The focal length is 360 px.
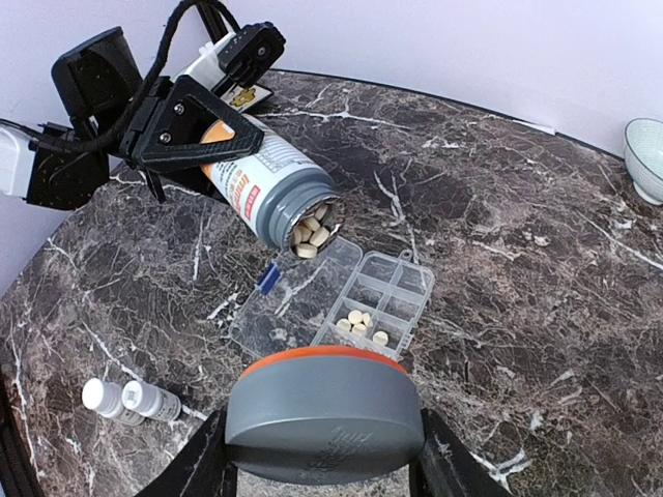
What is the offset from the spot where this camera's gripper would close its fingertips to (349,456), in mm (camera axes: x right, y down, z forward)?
(6, -1, -17)

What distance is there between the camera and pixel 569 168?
32.6cm

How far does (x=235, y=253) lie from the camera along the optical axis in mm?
372

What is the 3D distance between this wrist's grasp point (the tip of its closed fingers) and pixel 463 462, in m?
0.043

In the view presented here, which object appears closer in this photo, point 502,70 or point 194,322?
point 194,322

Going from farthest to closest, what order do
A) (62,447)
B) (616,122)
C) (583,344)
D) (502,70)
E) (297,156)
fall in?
(502,70) → (616,122) → (62,447) → (583,344) → (297,156)

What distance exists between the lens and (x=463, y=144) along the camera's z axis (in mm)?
383

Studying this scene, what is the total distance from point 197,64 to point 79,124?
0.362 feet

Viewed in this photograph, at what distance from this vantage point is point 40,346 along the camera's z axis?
1.209ft

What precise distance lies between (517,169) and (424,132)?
0.412 ft

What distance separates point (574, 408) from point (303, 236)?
0.783 ft

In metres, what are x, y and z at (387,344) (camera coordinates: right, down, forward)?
(0.053, 0.076, 0.274)

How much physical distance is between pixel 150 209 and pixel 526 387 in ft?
1.605

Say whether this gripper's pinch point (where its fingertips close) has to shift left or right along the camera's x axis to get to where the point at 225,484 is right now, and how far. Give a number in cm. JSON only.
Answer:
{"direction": "left", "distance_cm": 2.7}

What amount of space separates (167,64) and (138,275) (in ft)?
1.552

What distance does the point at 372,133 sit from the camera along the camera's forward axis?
43.2 centimetres

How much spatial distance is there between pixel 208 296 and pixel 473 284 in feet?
0.834

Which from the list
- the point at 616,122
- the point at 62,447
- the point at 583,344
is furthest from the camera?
the point at 616,122

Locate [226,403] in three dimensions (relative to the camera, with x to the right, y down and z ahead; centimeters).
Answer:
(-8.2, 13.2, 27.8)

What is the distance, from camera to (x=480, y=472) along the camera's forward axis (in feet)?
0.197

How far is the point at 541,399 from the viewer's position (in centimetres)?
21.6

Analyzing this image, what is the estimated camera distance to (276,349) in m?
0.297

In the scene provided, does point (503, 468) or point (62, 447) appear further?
point (62, 447)

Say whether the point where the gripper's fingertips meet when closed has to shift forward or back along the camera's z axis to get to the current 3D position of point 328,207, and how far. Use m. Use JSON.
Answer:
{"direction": "forward", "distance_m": 0.106}

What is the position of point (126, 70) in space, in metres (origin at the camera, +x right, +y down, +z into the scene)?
(-0.151, -0.138, 0.223)

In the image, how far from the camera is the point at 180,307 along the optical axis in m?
0.349

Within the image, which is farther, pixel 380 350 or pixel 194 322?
pixel 194 322
